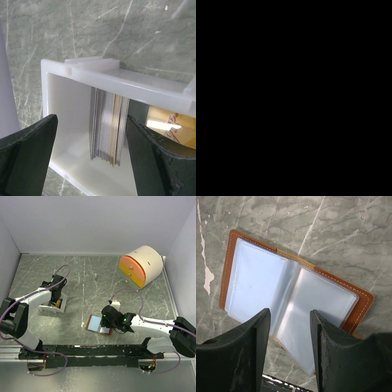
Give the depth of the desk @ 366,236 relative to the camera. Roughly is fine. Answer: 13 cm.
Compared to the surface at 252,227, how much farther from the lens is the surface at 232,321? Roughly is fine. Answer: 5 cm.
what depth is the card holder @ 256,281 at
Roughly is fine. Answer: 17 cm.
